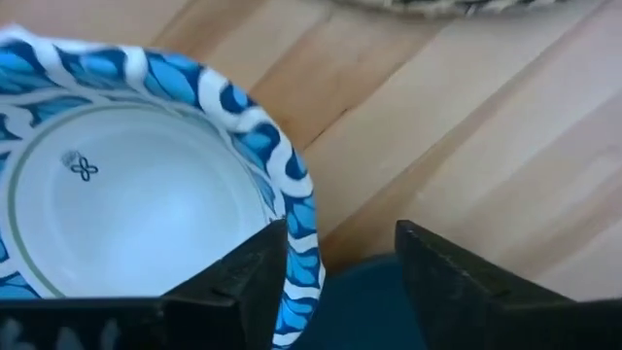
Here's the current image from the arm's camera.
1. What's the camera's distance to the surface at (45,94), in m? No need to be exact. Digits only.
0.13
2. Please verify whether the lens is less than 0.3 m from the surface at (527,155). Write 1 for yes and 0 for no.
1
